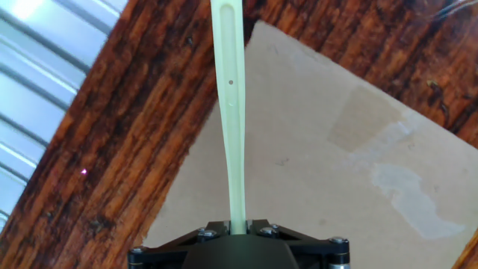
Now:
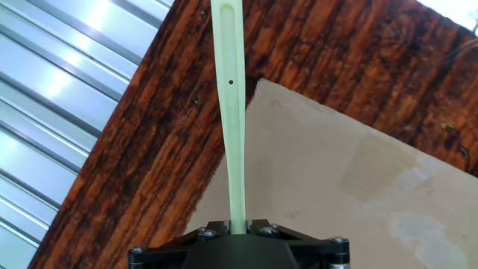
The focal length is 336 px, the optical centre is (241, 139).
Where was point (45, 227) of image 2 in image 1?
[33, 165]
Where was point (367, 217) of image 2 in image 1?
[350, 165]
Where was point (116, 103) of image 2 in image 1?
[105, 36]
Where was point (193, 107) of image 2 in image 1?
[187, 47]
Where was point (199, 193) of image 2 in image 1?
[191, 138]
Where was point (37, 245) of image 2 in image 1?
[25, 183]
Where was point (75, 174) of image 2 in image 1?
[63, 111]
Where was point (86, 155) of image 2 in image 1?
[74, 91]
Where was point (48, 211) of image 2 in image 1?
[34, 149]
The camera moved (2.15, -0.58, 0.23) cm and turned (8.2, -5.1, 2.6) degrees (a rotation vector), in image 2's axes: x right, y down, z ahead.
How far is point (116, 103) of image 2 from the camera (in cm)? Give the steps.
Same point in image 1: (105, 36)
Lens distortion: small
With the camera's turn undone = (105, 36) rotated by (-8.2, 5.1, -2.6) degrees = (139, 94)
Shift in x = 139 - 116 = 23 px
Pixels from centre = 139 - 241 = -102 px
Depth = (focal length * move right - pixels from centre * move ahead) / shift = (336 * 2.15 - (-102) * 0.23) / 23 = (722.4 - (-23.46)) / 23 = 745.86 / 23 = 32.4 cm
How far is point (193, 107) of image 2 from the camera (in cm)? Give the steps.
Same point in image 1: (187, 47)
Lens distortion: small
With the camera's turn undone = (187, 47) rotated by (-8.2, 5.1, -2.6) degrees = (216, 100)
Shift in x = 216 - 193 = 23 px
Pixels from centre = 216 - 241 = -25 px
Depth = (focal length * move right - pixels from centre * move ahead) / shift = (336 * 2.15 - (-25) * 0.23) / 23 = (722.4 - (-5.75)) / 23 = 728.15 / 23 = 31.7 cm
